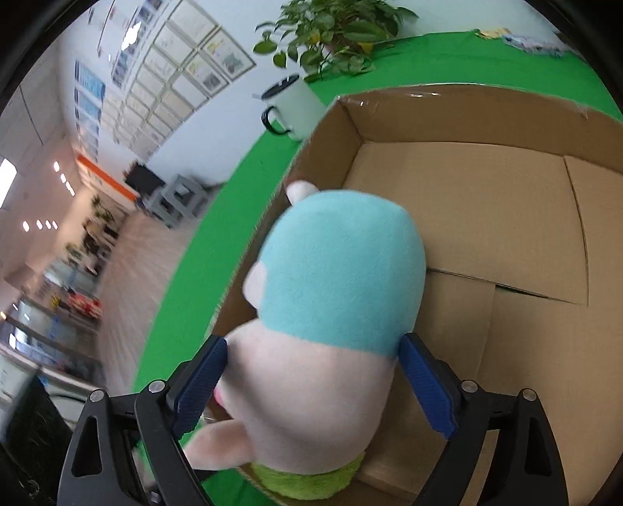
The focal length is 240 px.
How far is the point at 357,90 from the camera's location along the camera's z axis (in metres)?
0.380

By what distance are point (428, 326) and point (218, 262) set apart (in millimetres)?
292

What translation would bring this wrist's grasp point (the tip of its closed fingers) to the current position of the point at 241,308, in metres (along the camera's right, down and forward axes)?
(-0.046, -0.012, 0.019)

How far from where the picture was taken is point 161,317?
14.74 inches

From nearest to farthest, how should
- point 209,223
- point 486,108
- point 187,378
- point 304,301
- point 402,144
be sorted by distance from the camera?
1. point 187,378
2. point 304,301
3. point 486,108
4. point 402,144
5. point 209,223

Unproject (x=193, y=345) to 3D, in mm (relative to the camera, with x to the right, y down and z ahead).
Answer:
(-161, 102, 287)

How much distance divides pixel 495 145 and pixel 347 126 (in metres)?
0.166

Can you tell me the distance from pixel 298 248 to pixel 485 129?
0.220m

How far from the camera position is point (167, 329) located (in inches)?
13.61

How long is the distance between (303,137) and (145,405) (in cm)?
38.2

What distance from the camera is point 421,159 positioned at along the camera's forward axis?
0.702ft

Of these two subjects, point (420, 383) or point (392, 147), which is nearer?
point (420, 383)

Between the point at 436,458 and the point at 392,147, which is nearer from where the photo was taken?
the point at 436,458

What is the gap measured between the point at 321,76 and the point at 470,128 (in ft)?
1.824

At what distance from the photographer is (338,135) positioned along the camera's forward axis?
0.223 metres

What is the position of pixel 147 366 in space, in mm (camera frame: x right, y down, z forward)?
(-302, 179, 341)

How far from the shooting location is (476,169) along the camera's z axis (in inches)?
6.90

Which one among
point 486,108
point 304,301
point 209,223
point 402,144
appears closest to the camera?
point 304,301

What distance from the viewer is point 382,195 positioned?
0.718ft

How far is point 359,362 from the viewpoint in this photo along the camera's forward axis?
0.094 meters

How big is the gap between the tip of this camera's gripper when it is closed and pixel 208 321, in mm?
212

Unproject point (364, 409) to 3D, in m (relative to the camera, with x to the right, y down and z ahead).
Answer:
(0.023, 0.061, 0.091)

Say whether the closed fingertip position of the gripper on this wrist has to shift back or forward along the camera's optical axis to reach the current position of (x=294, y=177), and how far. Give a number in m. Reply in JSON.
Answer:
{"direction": "forward", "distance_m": 0.052}

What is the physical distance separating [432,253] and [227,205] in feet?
1.165

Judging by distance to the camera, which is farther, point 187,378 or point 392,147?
point 392,147

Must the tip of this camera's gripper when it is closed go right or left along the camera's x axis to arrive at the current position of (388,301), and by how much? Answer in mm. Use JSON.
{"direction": "right", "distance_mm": 33}

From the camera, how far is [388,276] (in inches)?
4.06
